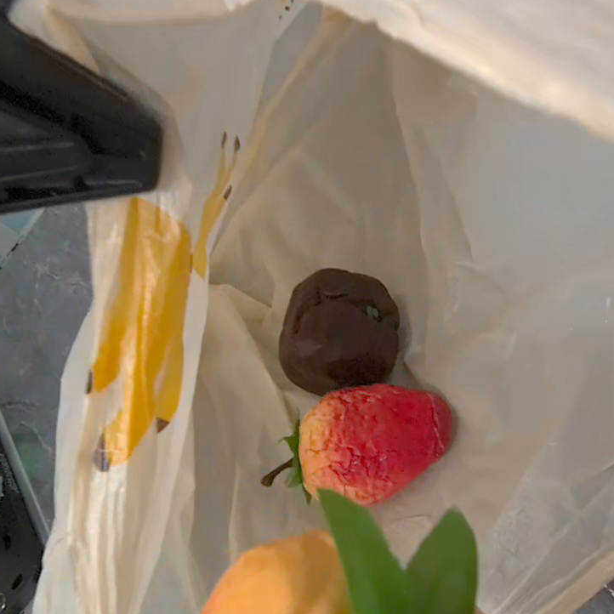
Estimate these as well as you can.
Turn the image a quarter turn anticlockwise: which of the dark brown fruit at (342, 322) or the strawberry at (376, 432) is then nearer the right-hand edge?
(A) the dark brown fruit
(B) the strawberry
B

Within the frame, could more equal-width items be lined up side by side to the left of the plastic bag at (557, 67) than to its right?
(A) yes
(B) no
A

The plastic bag at (557, 67) would end up on which side, right or left, if the picture were turned through 360°?
(A) right
(B) left
A

